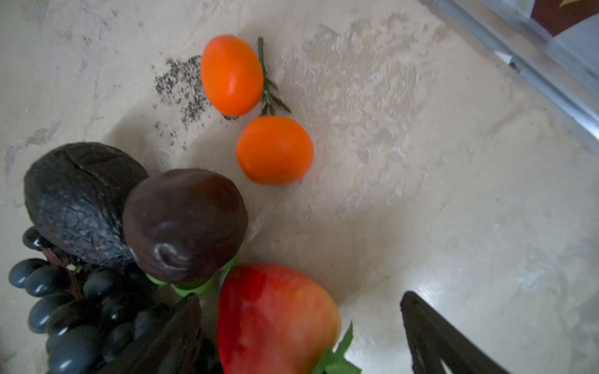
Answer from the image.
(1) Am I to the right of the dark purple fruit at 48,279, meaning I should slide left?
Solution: yes
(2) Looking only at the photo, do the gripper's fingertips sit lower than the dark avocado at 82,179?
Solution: yes
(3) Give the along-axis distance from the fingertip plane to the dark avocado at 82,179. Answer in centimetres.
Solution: 3.9 centimetres
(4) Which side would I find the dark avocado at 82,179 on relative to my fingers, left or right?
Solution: left
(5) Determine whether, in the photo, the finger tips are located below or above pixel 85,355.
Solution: above
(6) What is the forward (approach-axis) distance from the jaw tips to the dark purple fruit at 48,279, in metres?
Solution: 0.029 metres
